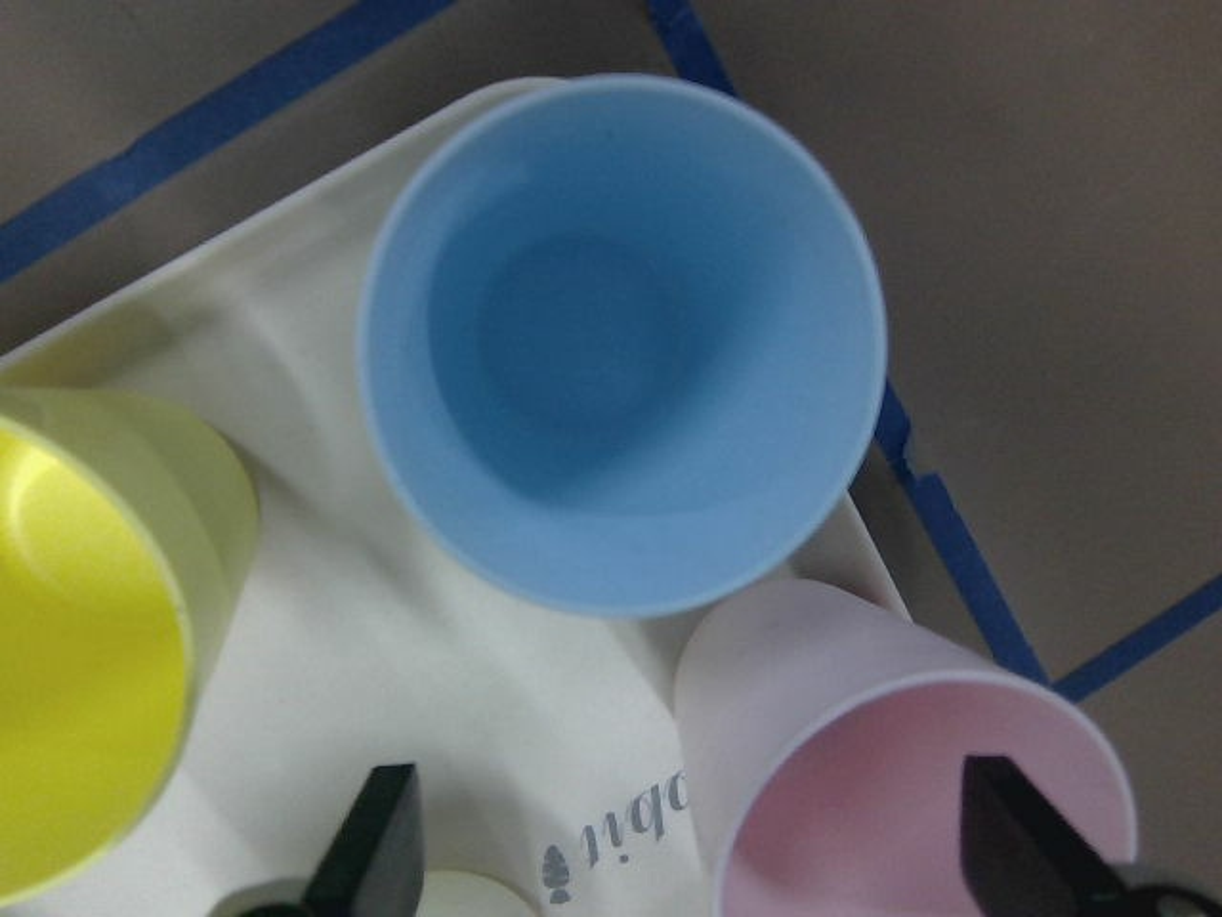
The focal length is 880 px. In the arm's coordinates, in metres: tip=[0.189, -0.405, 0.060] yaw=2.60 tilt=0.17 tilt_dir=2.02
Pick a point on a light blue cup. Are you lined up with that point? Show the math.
Light blue cup: at (625, 339)
Spot straight below the gripper: (631, 643)
Offset right in the picture ~ -0.002 m
Offset up in the picture ~ 0.076 m
Picture right, in the arm's axes = (cos(yaw), sin(yaw)) = (cos(2.60), sin(2.60)) = (-0.857, 0.516)
Picture up, in the arm's axes = (-sin(yaw), cos(yaw)) = (-0.516, -0.857)
Move = offset right * picture right + offset up * picture up = -0.002 * (-0.857, 0.516) + 0.076 * (-0.516, -0.857) = (-0.038, -0.066) m
Target = tip + move = (0.189, -0.405) + (-0.038, -0.066) = (0.151, -0.471) m
Length of the move = sqrt((-0.038)**2 + (-0.066)**2) = 0.076 m
Lined up (within 0.02 m)? 0.076 >= 0.02, so no
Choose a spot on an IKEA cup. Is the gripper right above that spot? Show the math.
IKEA cup: at (134, 497)
Spot straight below the gripper: (631, 643)
Offset right in the picture ~ -0.082 m
Offset up in the picture ~ 0.059 m
Picture right, in the arm's axes = (cos(yaw), sin(yaw)) = (cos(2.60), sin(2.60)) = (-0.857, 0.516)
Picture up, in the arm's axes = (-sin(yaw), cos(yaw)) = (-0.516, -0.857)
Move = offset right * picture right + offset up * picture up = -0.082 * (-0.857, 0.516) + 0.059 * (-0.516, -0.857) = (0.040, -0.093) m
Target = tip + move = (0.189, -0.405) + (0.040, -0.093) = (0.229, -0.498) m
Length of the move = sqrt(0.040**2 + (-0.093)**2) = 0.101 m
Lined up (within 0.02 m)? 0.101 >= 0.02, so no
